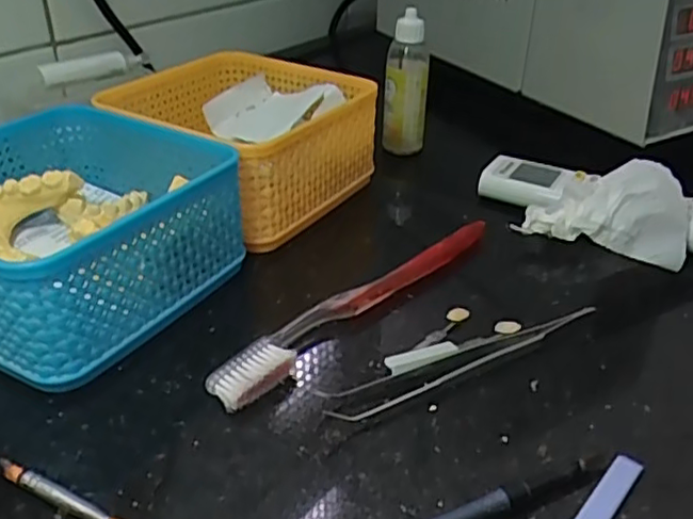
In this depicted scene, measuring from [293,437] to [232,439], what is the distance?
23 mm

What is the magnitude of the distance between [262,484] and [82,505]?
0.060m

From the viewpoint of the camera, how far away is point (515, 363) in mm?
295

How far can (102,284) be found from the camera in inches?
10.84

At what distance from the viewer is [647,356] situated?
0.304 meters

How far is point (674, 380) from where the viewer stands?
292 mm

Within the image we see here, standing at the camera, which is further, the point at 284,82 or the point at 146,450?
the point at 284,82

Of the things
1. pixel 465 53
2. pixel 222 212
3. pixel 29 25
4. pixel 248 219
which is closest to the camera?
pixel 222 212

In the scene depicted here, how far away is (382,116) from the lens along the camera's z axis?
20.82 inches

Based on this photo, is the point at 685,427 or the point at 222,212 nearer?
the point at 685,427

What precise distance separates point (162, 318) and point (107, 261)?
0.155ft

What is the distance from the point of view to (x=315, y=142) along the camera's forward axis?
371 mm

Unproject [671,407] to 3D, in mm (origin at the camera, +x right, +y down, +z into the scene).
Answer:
(135, 62, 280)

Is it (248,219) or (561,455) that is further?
(248,219)

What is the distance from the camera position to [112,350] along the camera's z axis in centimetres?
29.1

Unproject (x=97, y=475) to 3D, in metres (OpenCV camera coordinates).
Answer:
(-0.089, 0.077, 0.246)

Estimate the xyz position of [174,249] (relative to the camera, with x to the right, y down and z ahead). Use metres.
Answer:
(-0.077, -0.004, 0.306)

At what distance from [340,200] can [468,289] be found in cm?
10.5

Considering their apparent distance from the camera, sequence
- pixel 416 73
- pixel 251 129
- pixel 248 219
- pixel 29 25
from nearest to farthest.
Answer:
pixel 248 219
pixel 251 129
pixel 416 73
pixel 29 25

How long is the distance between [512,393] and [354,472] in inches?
3.08

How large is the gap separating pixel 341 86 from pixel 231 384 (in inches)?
9.09

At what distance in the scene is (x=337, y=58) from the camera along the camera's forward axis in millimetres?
811

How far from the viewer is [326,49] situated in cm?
80.5
